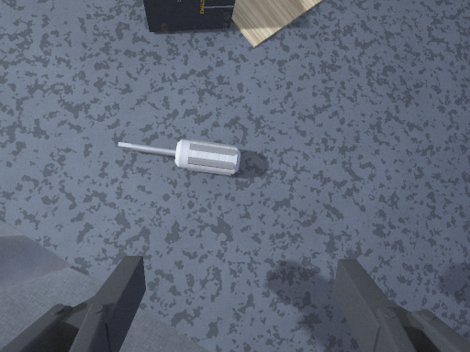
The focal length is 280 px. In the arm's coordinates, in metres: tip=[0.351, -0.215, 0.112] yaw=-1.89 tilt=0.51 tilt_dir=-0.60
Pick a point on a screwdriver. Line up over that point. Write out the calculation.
Screwdriver: at (195, 155)
Going straight down, the gripper lands at: (222, 257)
Error right in the picture ≈ -0.026 m
Error up in the picture ≈ 0.079 m
Picture right, in the arm's axes = (cos(yaw), sin(yaw)) = (cos(-1.89), sin(-1.89)) = (-0.314, -0.949)
Picture up, in the arm's axes = (-sin(yaw), cos(yaw)) = (0.949, -0.314)
Move = error right * picture right + error up * picture up = -0.026 * (-0.314, -0.949) + 0.079 * (0.949, -0.314) = (0.083, 0.000) m
New position = tip + move = (0.351, -0.215) + (0.083, 0.000) = (0.434, -0.215) m
Length of the move = sqrt(0.083^2 + 0.000^2) = 0.083 m
Lined up before moving (within 0.02 m)? 0.083 >= 0.02, so no
